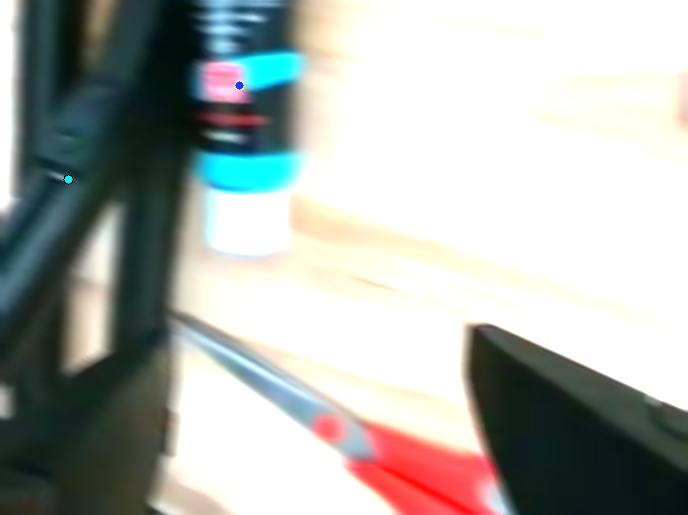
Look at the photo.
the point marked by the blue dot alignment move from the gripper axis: Left 0.8 inches, up 1.3 inches.
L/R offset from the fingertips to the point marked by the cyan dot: Left 3.0 inches.
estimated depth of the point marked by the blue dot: 8.5 inches.
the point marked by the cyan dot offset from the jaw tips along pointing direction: 3.8 inches.
